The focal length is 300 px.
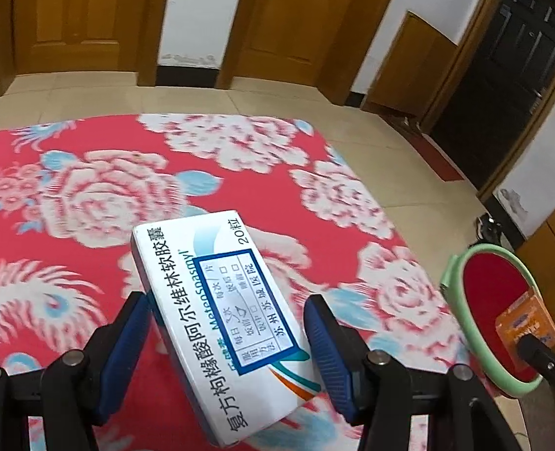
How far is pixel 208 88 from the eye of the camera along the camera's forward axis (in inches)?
61.78

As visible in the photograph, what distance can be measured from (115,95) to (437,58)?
234.4 cm

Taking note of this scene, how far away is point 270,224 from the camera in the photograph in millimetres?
244

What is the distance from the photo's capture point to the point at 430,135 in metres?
2.503

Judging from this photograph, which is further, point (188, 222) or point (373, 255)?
point (373, 255)

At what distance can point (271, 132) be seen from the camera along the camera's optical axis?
1.126 ft

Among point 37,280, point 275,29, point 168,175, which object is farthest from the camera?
point 275,29

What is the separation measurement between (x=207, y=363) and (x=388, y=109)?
2.556 m

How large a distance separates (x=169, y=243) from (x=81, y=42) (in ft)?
5.896

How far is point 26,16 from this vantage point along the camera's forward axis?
2.940ft

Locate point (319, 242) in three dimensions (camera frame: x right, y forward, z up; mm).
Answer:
(35, 249, -14)

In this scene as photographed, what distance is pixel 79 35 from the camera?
114.7 centimetres

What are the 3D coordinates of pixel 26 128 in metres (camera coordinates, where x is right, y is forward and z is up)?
(-0.249, 0.215, 0.100)

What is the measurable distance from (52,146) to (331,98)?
210.8 cm

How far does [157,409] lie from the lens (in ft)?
0.419

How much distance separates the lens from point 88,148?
22.9 centimetres

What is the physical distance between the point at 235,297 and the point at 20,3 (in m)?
1.916

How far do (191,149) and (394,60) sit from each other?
2177 mm

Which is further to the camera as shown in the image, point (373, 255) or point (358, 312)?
point (373, 255)

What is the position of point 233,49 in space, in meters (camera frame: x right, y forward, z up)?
(-0.211, 1.450, 0.965)

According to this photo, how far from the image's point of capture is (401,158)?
1.827 metres

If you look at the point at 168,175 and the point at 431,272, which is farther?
the point at 431,272

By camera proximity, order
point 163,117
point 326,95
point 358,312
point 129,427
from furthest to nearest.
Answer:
point 326,95 → point 163,117 → point 358,312 → point 129,427
